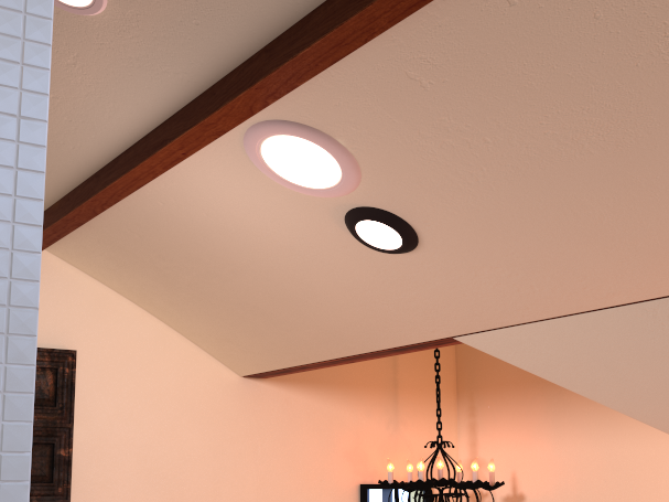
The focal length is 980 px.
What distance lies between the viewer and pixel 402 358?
17.0ft

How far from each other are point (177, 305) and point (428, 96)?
2083 millimetres

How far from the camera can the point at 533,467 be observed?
4802 millimetres

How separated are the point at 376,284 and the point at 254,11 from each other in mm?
1209

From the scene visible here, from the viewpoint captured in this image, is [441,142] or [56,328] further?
[56,328]

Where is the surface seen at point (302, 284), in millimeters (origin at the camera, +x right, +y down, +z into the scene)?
(-116, 120, 3541)

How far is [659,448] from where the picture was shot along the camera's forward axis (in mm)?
4229

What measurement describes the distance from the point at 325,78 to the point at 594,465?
2.74 meters

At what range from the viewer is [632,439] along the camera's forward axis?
4.35 meters

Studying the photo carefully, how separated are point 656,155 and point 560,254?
52 centimetres

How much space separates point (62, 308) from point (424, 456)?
6.85 ft

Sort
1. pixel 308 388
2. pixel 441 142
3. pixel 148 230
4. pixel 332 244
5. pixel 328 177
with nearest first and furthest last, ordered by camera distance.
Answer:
pixel 441 142
pixel 328 177
pixel 332 244
pixel 148 230
pixel 308 388

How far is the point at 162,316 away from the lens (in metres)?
4.38

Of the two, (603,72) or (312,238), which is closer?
(603,72)

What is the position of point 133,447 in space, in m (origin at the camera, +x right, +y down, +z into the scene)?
(-0.89, 0.87, 4.23)

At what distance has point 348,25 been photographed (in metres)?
2.19

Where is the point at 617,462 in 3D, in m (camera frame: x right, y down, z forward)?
(1.27, 0.95, 4.40)

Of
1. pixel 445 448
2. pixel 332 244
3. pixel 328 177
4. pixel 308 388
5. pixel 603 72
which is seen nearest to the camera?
pixel 603 72

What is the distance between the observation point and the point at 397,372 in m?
5.14

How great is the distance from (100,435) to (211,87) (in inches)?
79.9

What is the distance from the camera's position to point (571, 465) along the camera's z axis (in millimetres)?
4612

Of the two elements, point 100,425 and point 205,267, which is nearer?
point 205,267

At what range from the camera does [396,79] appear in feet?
7.89
